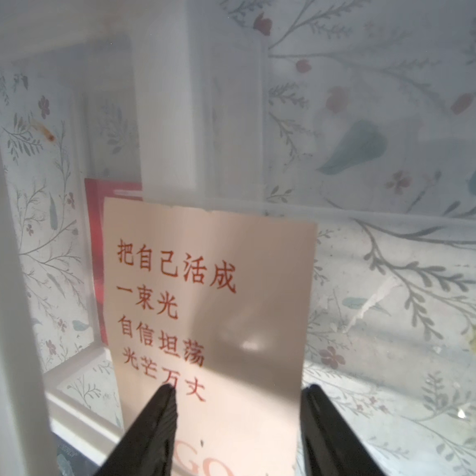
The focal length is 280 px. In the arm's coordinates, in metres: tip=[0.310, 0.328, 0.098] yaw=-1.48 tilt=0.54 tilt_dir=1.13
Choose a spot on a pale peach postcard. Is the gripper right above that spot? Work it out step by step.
Pale peach postcard: pixel (209, 325)
Spot straight below the gripper: (251, 391)
Gap right in the image ≈ -0.017 m
Gap up in the image ≈ 0.020 m
Image right, in the arm's axes = (cos(yaw), sin(yaw)) = (cos(-1.48), sin(-1.48)) = (0.091, -0.996)
Image up, in the arm's axes = (-sin(yaw), cos(yaw)) = (0.996, 0.091)
Move = gap right * image right + gap up * image up = -0.017 * (0.091, -0.996) + 0.020 * (0.996, 0.091) = (0.018, 0.019) m
Target = tip + move = (0.310, 0.328) + (0.018, 0.019) = (0.328, 0.347) m
Length of the move = sqrt(0.018^2 + 0.019^2) = 0.026 m
Lined up (within 0.02 m)? 0.026 >= 0.02, so no
